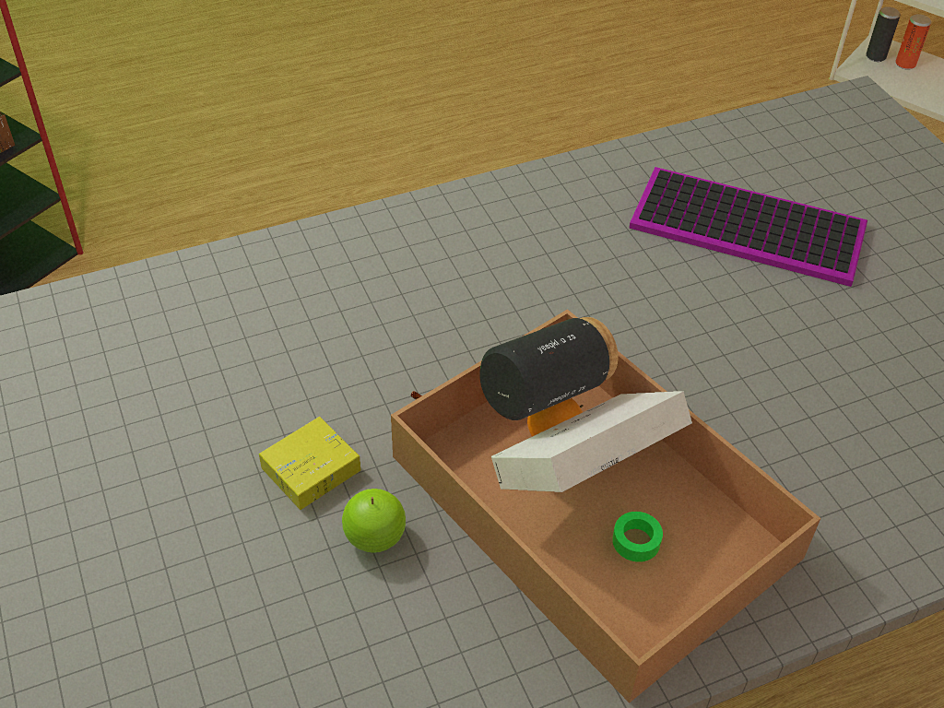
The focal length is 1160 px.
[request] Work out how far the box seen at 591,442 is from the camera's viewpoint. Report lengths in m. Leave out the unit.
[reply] 1.16
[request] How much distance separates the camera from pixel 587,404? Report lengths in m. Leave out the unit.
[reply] 1.37
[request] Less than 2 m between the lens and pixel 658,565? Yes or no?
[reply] Yes.
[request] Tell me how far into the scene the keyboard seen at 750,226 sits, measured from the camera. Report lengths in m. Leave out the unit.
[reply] 1.56
